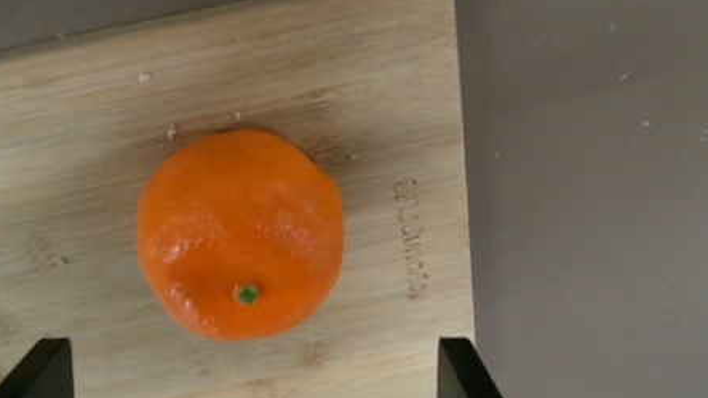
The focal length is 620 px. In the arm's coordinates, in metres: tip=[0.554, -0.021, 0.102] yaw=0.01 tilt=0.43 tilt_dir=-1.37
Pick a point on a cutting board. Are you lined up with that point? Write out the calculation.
Cutting board: at (5, 167)
Going straight down, the gripper lands at: (252, 256)
Error right in the image ≈ -0.091 m
Error up in the image ≈ 0.006 m
Image right, in the arm's axes = (cos(yaw), sin(yaw)) = (cos(0.01), sin(0.01)) = (1.000, 0.010)
Image up, in the arm's axes = (-sin(yaw), cos(yaw)) = (-0.010, 1.000)
Move = error right × image right + error up × image up = -0.091 × (1.000, 0.010) + 0.006 × (-0.010, 1.000) = (-0.091, 0.005) m
Target = tip + move = (0.554, -0.021) + (-0.091, 0.005) = (0.463, -0.016) m
Distance to move = √((-0.091)² + 0.005²) = 0.091 m
Lined up (within 0.02 m)? 0.091 ≥ 0.02, so no
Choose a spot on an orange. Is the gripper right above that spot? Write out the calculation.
Orange: at (238, 214)
Going straight down, the gripper lands at: (252, 256)
Error right in the image ≈ -0.003 m
Error up in the image ≈ 0.014 m
Image right, in the arm's axes = (cos(yaw), sin(yaw)) = (cos(0.01), sin(0.01)) = (1.000, 0.010)
Image up, in the arm's axes = (-sin(yaw), cos(yaw)) = (-0.010, 1.000)
Move = error right × image right + error up × image up = -0.003 × (1.000, 0.010) + 0.014 × (-0.010, 1.000) = (-0.003, 0.014) m
Target = tip + move = (0.554, -0.021) + (-0.003, 0.014) = (0.551, -0.007) m
Distance to move = √((-0.003)² + 0.014²) = 0.014 m
Lined up (within 0.02 m)? 0.014 < 0.02, so yes
